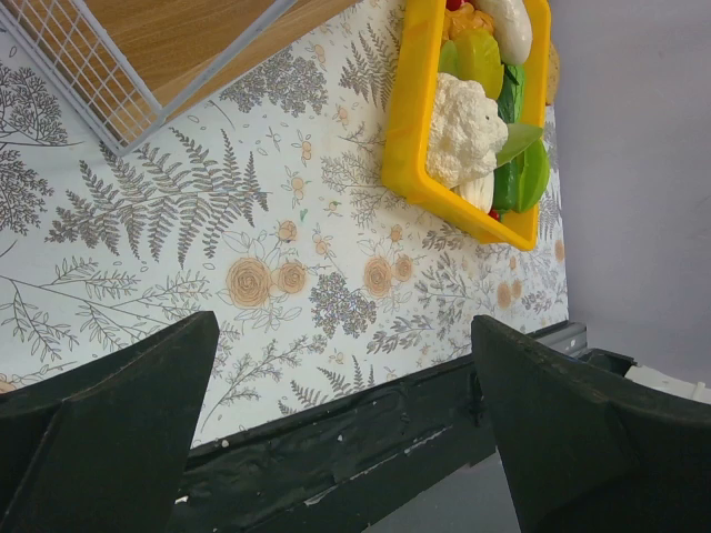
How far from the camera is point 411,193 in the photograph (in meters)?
0.43

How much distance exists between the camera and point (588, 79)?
768mm

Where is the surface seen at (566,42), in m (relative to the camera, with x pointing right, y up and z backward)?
(0.403, 0.419, -0.792)

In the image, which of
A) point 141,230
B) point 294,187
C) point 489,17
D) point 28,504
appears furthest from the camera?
point 489,17

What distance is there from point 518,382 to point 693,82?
807 mm

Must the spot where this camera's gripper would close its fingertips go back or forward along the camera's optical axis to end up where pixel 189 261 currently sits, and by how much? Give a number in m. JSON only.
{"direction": "forward", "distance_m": 0.163}

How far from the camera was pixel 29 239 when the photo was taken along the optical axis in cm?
24.9

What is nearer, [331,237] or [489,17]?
[331,237]

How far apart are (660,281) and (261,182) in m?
0.69

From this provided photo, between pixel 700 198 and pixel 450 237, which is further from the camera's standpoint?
pixel 700 198

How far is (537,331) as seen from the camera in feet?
2.26

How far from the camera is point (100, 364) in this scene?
95 millimetres

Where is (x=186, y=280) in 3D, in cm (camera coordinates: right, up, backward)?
(-11.5, -0.7, -31.0)

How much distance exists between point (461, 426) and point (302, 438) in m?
0.24

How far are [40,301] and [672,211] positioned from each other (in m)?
0.84

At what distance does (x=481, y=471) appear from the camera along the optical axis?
22.16 inches

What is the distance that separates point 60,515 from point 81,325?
225mm

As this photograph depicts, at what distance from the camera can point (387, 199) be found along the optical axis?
45.8 cm

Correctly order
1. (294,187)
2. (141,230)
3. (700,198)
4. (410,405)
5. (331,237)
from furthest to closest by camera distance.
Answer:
1. (700,198)
2. (410,405)
3. (331,237)
4. (294,187)
5. (141,230)

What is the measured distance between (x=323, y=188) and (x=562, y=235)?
1.816 feet

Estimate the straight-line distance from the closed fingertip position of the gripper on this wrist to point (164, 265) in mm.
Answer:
197

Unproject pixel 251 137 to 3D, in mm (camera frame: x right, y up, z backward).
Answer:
(-77, 108, -351)

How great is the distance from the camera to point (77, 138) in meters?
0.27

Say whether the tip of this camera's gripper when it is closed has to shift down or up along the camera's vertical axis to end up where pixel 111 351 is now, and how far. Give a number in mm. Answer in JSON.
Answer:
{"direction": "down", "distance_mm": 34}

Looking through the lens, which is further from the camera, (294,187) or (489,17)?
(489,17)

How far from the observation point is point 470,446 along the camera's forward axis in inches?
21.38

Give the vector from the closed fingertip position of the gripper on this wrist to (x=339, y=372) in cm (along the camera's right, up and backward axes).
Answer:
(-0.5, -7.6, -25.4)
